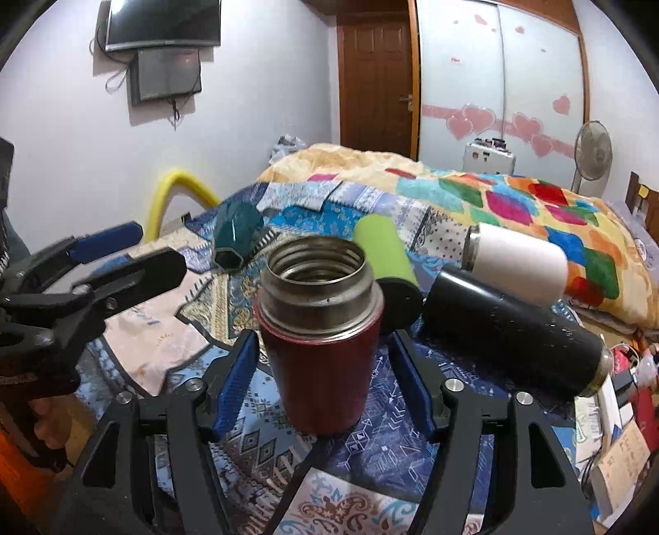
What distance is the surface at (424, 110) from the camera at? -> Around 159.4 cm.
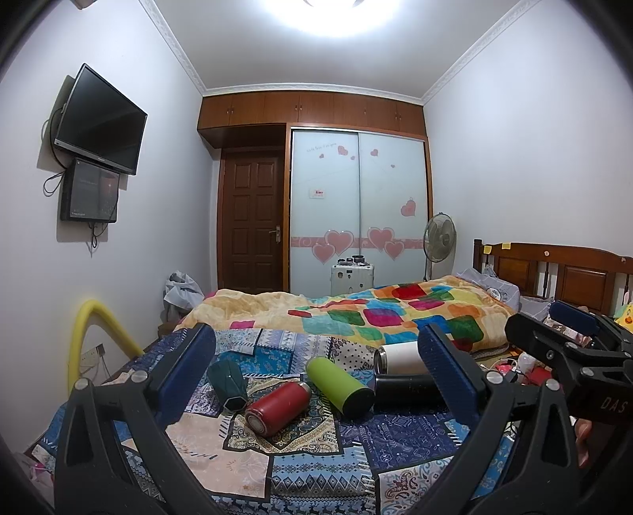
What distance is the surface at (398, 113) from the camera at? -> Around 227.2 cm.
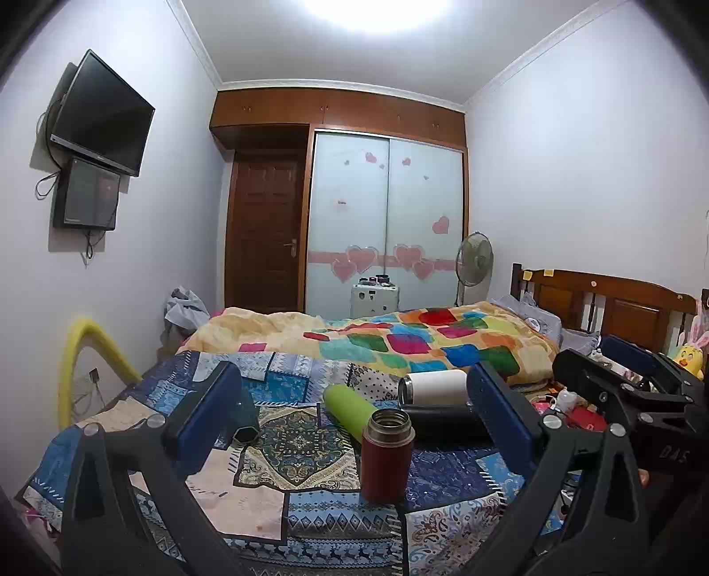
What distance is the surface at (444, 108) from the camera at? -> Around 226.3 cm.
